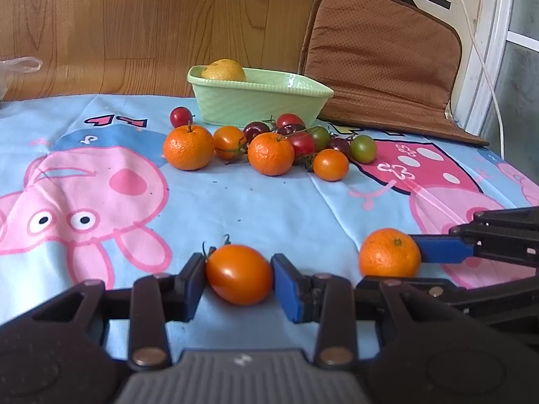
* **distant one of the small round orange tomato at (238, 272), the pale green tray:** the pale green tray
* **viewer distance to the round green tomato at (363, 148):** 30.3 centimeters
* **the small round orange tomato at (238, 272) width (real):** 2.8 centimeters
